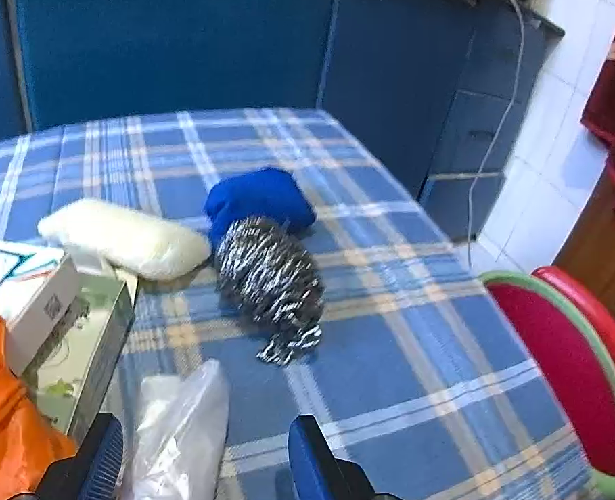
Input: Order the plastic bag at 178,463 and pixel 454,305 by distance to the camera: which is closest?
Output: the plastic bag at 178,463
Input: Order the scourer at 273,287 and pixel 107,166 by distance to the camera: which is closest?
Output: the scourer at 273,287
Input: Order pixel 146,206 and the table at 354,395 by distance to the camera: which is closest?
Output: the table at 354,395
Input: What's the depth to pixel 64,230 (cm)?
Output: 19.6 centimetres
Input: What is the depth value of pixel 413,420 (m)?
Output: 0.182 metres
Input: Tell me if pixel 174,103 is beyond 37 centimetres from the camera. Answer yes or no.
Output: yes
